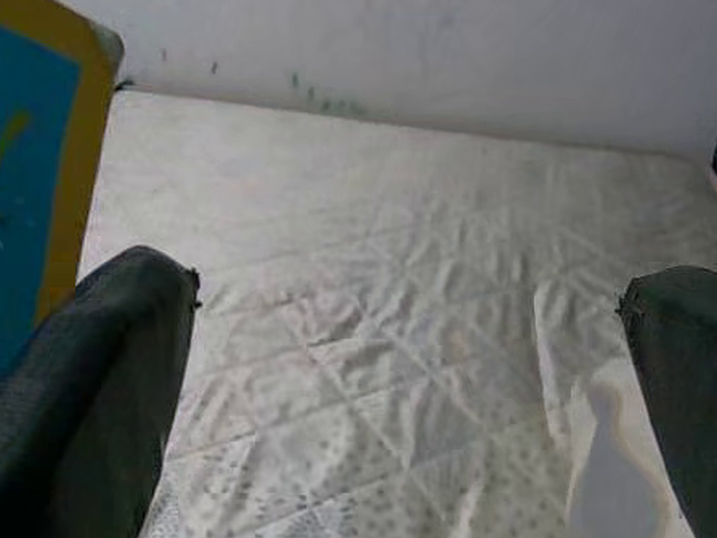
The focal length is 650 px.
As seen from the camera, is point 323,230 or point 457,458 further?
point 323,230

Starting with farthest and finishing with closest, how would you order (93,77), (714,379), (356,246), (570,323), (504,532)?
(356,246)
(570,323)
(504,532)
(93,77)
(714,379)

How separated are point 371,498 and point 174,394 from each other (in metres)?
0.505

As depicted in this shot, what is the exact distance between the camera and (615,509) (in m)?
0.437

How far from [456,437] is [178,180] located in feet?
2.141

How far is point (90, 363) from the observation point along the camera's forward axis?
0.065 meters

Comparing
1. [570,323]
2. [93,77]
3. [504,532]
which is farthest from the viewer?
[570,323]

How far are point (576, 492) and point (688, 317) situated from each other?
0.463m

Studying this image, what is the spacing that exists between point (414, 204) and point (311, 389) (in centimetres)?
43.4

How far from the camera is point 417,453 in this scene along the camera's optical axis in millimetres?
607

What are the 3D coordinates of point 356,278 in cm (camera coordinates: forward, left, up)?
(84.0, 0.3, -1.2)

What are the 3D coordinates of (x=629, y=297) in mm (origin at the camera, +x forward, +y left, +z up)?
(103, -42, -5)

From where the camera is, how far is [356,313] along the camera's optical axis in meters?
0.778

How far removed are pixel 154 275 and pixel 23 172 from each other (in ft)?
0.446

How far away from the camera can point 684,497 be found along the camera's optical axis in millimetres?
87

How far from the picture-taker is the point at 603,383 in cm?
56.5

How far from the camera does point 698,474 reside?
3.26 inches

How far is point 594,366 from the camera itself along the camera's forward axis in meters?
0.718

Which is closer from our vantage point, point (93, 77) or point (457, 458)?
point (93, 77)

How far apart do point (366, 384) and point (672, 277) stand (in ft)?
1.956

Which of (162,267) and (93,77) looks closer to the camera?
(162,267)

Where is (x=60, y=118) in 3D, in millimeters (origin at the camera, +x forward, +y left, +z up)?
(204, 94, 47)

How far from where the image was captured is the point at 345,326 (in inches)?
29.78
